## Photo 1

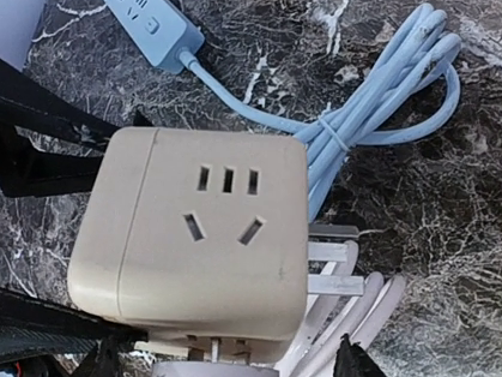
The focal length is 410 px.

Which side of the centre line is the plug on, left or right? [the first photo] Left
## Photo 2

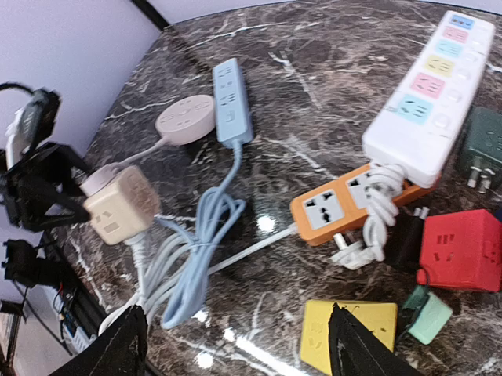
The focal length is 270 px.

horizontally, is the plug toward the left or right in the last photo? Left
